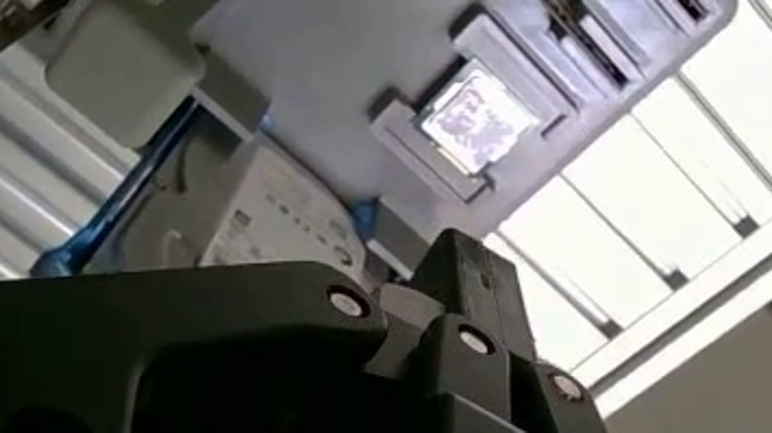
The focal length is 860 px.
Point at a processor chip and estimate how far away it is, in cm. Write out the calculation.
Pixel: (477, 120)
Endpoints: (444, 88), (508, 153)
Size in the image = sqrt((508 - 444)^2 + (153 - 88)^2) = 91 px
Physical size: about 3.7 cm
Distance from the camera = focal length * physical size / size in the image = 860 * 3.7 / 91 = 35.0 cm
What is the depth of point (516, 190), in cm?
37.0
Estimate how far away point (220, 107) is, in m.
0.315
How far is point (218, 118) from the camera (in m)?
0.317
